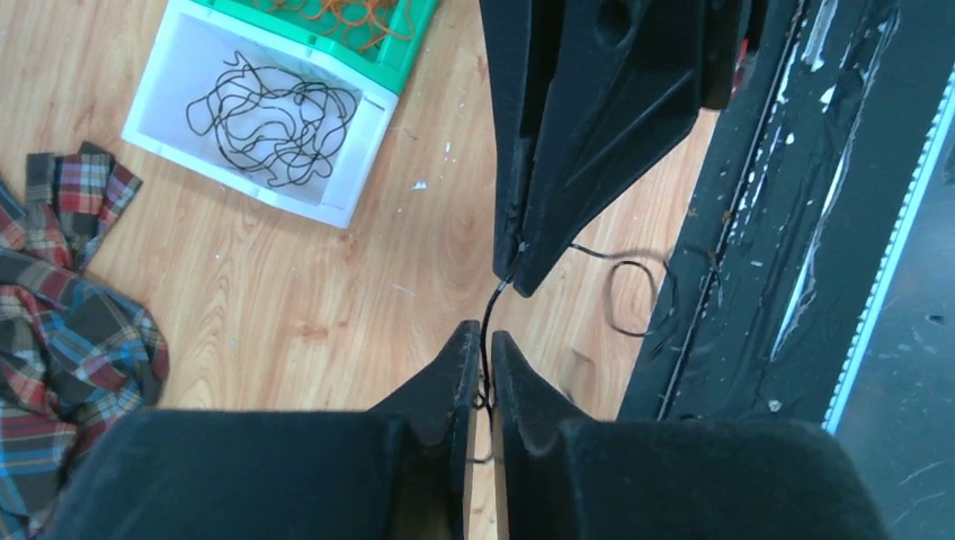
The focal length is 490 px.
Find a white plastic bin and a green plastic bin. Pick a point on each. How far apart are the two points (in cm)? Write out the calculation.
White plastic bin: at (201, 39), depth ≈ 39.5 cm
Green plastic bin: at (386, 62), depth ≈ 38.9 cm
Difference in the image plane ≈ 15.6 cm
Depth difference = 39.5 - 38.9 = 0.6 cm
Straight-line distance = √(difference in the image plane² + depth difference²) = √(15.6² + 0.6²) = 15.6 cm
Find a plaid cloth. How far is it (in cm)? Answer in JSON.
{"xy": [85, 357], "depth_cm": 45.1}
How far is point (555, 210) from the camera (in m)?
0.135
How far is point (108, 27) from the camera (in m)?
0.465
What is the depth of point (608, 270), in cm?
41.5
